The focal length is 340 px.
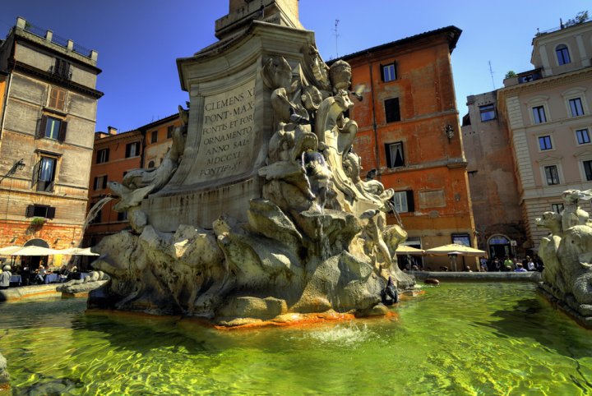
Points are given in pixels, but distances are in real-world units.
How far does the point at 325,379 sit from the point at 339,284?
6.72 feet

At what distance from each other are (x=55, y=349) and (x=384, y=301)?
4.67 meters

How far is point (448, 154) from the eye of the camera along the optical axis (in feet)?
73.5

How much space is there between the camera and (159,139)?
32.8 metres

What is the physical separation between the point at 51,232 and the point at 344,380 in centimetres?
2878

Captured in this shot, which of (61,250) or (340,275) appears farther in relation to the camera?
(61,250)

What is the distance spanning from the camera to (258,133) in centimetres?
628

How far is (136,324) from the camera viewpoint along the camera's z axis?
4766mm

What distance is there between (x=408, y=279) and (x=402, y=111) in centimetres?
1871

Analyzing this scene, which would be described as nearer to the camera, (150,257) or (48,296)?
(150,257)

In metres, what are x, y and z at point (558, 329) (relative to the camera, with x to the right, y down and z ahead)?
(3.33, 1.66, 4.34)

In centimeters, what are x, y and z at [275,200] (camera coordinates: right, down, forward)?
(-30, 4, 507)

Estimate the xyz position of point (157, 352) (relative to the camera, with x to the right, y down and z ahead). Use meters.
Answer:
(-1.38, 1.55, 3.41)

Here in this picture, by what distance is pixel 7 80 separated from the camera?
24141 millimetres

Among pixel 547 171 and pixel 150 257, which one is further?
pixel 547 171

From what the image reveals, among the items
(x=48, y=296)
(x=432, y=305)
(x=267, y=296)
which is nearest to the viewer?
(x=267, y=296)

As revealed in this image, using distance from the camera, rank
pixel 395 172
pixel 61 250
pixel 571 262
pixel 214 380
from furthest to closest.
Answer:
1. pixel 395 172
2. pixel 61 250
3. pixel 571 262
4. pixel 214 380

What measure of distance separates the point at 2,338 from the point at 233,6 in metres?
8.66

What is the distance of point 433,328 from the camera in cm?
426

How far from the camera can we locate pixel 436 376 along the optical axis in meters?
2.72

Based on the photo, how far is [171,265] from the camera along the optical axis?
17.7ft

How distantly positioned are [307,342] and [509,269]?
1839 centimetres

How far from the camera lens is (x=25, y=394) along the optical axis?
8.08ft
